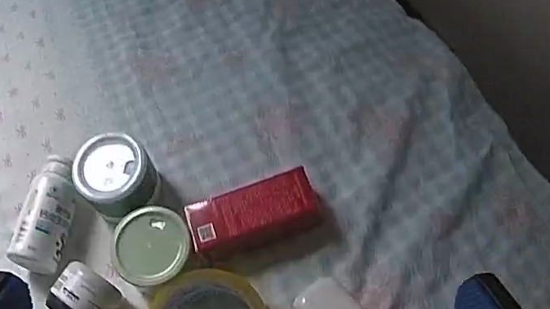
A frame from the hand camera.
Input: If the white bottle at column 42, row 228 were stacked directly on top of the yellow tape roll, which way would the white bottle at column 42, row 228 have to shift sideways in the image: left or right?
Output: right
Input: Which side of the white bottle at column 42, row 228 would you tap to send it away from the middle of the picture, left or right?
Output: right
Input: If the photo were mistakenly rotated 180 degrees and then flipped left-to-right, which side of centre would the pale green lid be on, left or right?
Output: left
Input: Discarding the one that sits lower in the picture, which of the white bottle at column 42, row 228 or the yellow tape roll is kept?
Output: the white bottle
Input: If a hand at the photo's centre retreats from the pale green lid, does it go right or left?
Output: right
